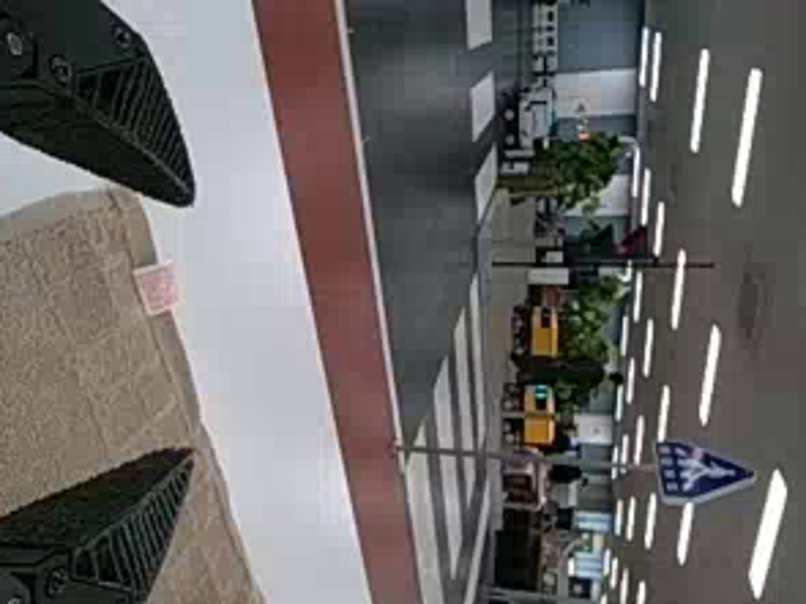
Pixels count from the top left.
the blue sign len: 0.48 metres
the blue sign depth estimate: 3.17 metres
